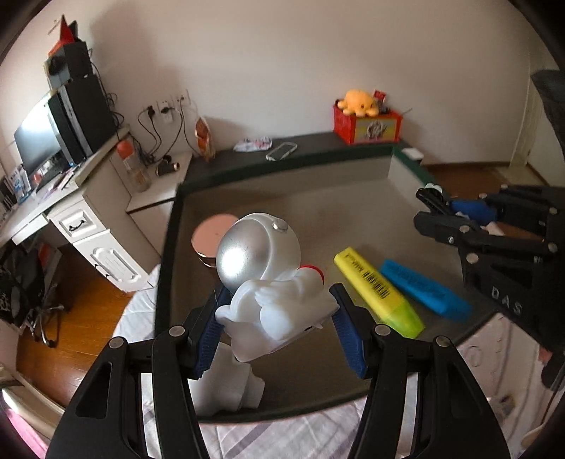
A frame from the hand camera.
Out of the pink-lidded jar seen at (212, 235) and the grey box seen at (353, 226), closest to the camera is the pink-lidded jar.
In this photo, of the yellow highlighter seen at (380, 291) and the white astronaut figurine seen at (268, 293), the more distant one is the yellow highlighter.
The camera's distance to point (193, 335) comes out to 7.2 centimetres.
Given point (301, 403) and point (363, 165), the farther one from the lens is point (363, 165).
Point (244, 376) has a depth from the camera of 10.6 centimetres.
By my estimate, the blue highlighter seen at (426, 291) is 14.5 centimetres from the camera.
The distance between the lens and point (397, 100) is 98.0 centimetres.
